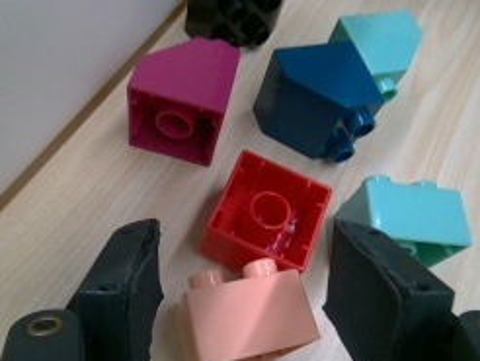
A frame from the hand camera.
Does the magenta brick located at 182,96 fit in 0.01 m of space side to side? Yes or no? No
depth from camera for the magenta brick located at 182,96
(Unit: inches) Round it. 5 in
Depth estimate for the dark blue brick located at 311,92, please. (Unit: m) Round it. 0.14 m
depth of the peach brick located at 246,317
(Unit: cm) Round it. 11 cm
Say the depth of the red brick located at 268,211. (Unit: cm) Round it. 14 cm
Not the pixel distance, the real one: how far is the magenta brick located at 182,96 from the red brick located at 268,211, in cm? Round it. 5 cm
